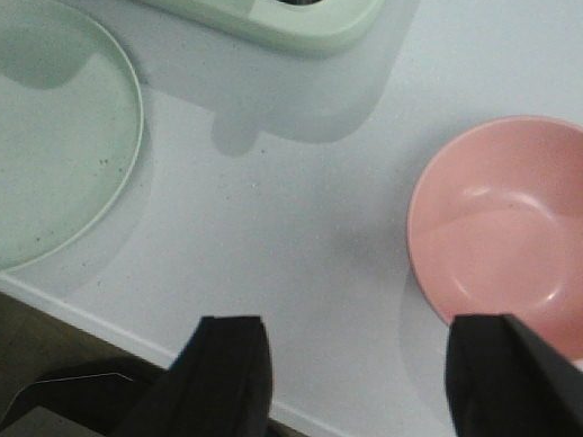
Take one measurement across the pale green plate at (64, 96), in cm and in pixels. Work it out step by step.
Physical size ≈ 15.4 cm
Edges: (65, 6), (65, 242)
Size in the image = 242 - 6 = 236 px
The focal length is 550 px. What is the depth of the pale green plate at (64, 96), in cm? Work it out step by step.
Distance = focal length * physical size / size in the image = 550 * 15.4 / 236 = 35.9 cm
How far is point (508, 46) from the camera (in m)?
0.386
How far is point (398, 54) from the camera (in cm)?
38.3
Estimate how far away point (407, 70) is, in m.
0.380
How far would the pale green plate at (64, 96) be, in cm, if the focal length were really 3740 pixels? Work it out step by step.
Distance = focal length * physical size / size in the image = 3740 * 15.4 / 236 = 244.1 cm
